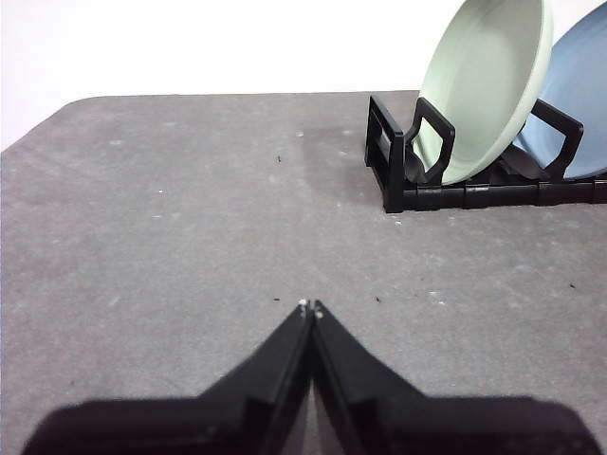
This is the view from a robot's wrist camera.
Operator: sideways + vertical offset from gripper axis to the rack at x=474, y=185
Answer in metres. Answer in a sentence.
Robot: The sideways and vertical offset from the gripper's axis to the rack at x=474, y=185 is 0.16 m right and 0.03 m down.
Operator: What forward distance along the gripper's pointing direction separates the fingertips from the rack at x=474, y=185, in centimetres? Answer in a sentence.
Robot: The approach-axis offset between the TCP and the rack at x=474, y=185 is 29 cm.
